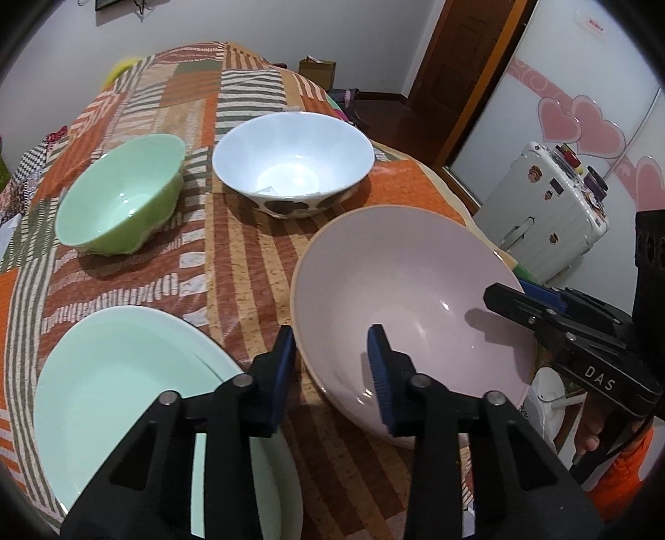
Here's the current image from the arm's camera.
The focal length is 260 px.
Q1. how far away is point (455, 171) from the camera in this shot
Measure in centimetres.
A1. 118.9 centimetres.

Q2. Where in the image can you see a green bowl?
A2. (121, 195)

